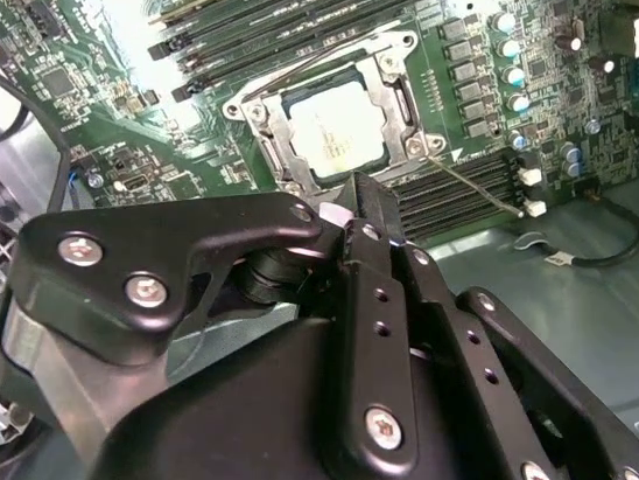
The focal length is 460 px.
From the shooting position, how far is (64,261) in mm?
68

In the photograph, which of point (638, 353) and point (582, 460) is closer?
point (582, 460)

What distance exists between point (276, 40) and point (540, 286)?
0.591ft

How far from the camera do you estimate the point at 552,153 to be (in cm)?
25.3

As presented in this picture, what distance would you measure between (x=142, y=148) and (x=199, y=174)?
33 mm

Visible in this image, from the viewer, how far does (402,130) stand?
239mm

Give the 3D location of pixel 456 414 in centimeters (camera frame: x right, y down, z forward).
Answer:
(2.4, 3.0, 8.0)

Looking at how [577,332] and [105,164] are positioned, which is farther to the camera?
[105,164]

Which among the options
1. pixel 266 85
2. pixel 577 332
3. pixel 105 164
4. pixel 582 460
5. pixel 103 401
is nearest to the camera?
pixel 103 401

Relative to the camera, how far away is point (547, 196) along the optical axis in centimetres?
26.7

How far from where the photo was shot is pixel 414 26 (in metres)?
0.219

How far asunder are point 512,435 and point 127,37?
233 mm

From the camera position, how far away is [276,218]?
10.9 cm

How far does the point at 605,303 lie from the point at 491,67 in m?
0.127

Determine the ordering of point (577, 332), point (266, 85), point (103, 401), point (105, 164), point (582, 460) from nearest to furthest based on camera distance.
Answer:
1. point (103, 401)
2. point (582, 460)
3. point (577, 332)
4. point (266, 85)
5. point (105, 164)

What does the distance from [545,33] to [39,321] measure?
0.244 meters

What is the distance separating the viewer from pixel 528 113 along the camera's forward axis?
0.792 ft

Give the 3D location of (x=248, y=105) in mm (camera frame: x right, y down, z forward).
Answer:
(-36, -69, 235)

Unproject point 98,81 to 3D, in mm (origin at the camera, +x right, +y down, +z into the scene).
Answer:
(-112, -80, 233)

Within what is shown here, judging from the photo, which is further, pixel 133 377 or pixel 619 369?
pixel 619 369

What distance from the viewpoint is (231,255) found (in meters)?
0.097

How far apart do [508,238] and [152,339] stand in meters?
0.245

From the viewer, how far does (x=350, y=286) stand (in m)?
0.093
